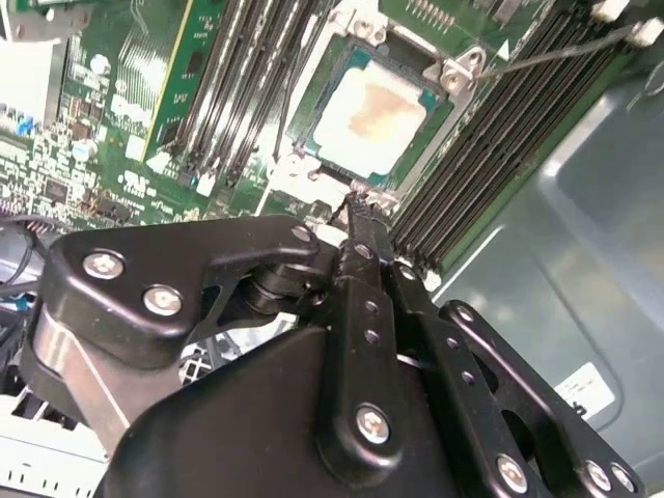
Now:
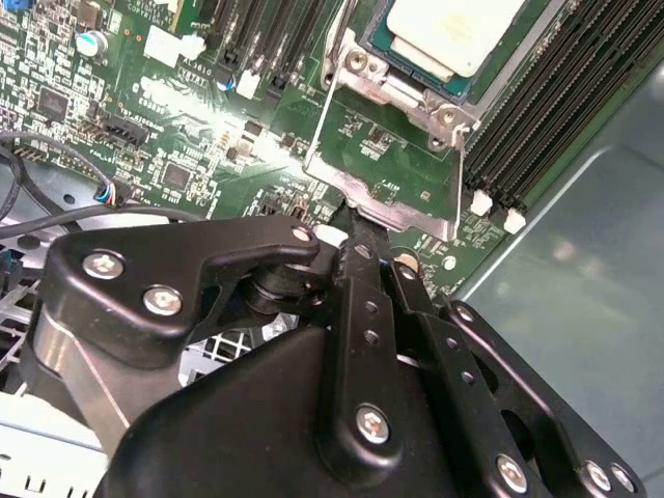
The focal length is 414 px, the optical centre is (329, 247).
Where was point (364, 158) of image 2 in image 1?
hidden
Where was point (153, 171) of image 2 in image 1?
hidden
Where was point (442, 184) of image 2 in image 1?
hidden
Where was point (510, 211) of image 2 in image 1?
[429, 272]
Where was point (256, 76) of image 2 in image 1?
[212, 178]
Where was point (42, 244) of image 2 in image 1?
hidden
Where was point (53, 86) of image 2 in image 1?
[56, 178]
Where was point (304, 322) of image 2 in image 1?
on the gripper
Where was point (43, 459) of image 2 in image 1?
[55, 467]
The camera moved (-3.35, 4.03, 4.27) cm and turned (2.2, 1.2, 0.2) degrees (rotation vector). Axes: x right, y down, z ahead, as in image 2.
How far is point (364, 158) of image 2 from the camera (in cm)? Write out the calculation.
Match in image 1: hidden, so can't triangulate
Depth ≈ 19.4 cm
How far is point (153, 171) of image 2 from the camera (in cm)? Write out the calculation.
Match in image 1: hidden, so can't triangulate
Depth ≈ 19.6 cm
